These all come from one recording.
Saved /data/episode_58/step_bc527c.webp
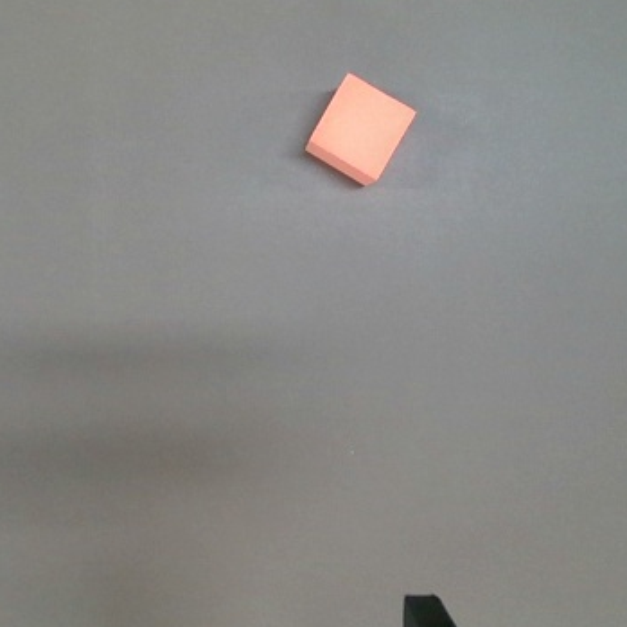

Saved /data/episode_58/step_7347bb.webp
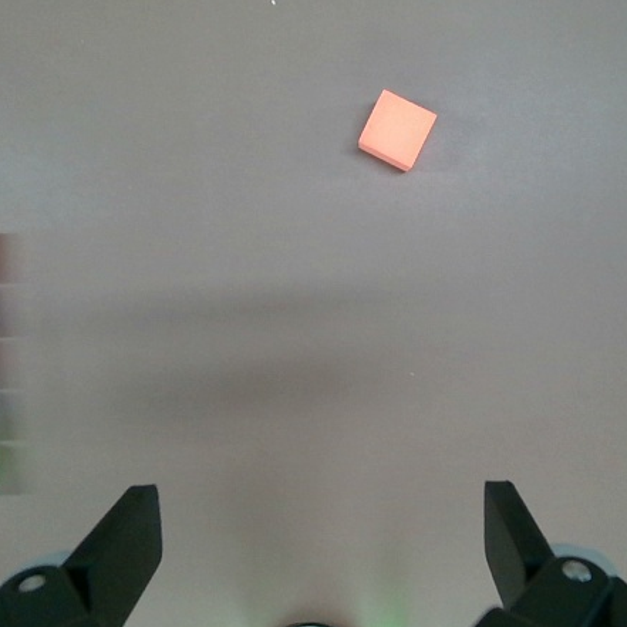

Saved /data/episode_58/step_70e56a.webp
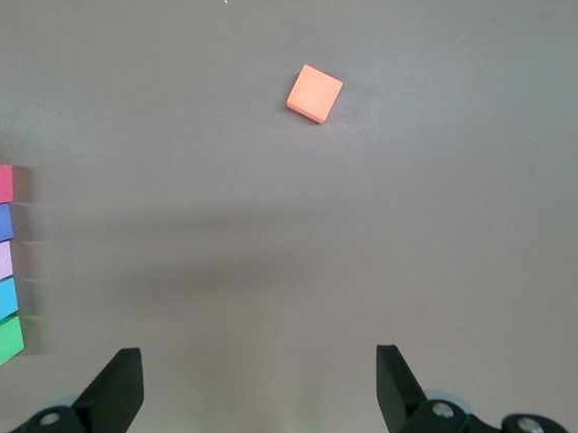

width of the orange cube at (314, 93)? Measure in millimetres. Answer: 65 millimetres, roughly.
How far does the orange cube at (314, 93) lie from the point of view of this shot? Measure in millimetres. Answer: It's 569 millimetres away.
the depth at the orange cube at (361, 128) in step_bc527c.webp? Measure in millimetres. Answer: The orange cube at (361, 128) in step_bc527c.webp sits about 537 millimetres away.
